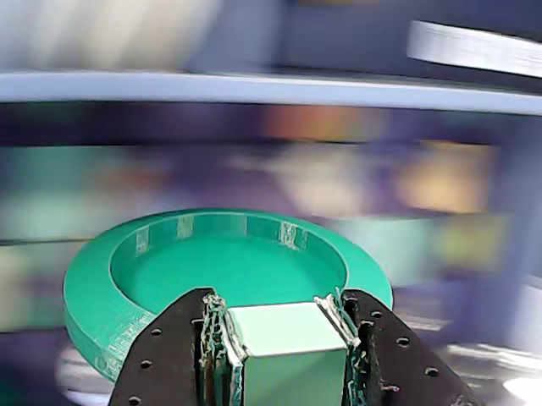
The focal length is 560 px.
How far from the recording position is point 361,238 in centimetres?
44.7

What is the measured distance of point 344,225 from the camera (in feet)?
1.44

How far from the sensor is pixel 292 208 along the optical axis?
1.372ft

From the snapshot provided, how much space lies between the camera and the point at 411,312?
48.7cm

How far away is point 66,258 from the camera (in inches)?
14.00

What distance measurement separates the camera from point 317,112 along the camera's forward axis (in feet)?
1.31

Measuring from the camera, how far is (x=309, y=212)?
42.4 centimetres

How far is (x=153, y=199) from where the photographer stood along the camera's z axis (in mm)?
376
